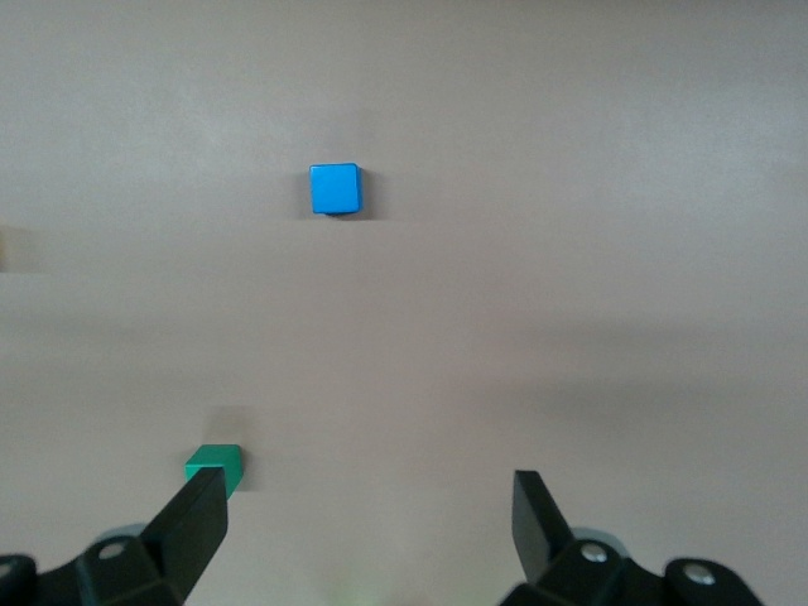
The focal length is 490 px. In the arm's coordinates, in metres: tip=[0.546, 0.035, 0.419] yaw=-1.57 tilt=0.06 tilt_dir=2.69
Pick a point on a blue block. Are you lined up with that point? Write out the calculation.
Blue block: at (335, 182)
Going straight down, the gripper lands at: (403, 296)
Offset right in the picture ~ -0.068 m
Offset up in the picture ~ 0.128 m
Picture right, in the arm's axes = (cos(yaw), sin(yaw)) = (cos(-1.57), sin(-1.57)) = (0.001, -1.000)
Picture up, in the arm's axes = (-sin(yaw), cos(yaw)) = (1.000, 0.001)
Move = offset right * picture right + offset up * picture up = -0.068 * (0.001, -1.000) + 0.128 * (1.000, 0.001) = (0.128, 0.068) m
Target = tip + move = (0.546, 0.035) + (0.128, 0.068) = (0.674, 0.103) m
Distance to move = sqrt(0.128**2 + 0.068**2) = 0.145 m
Lined up (within 0.02 m)? 0.145 >= 0.02, so no
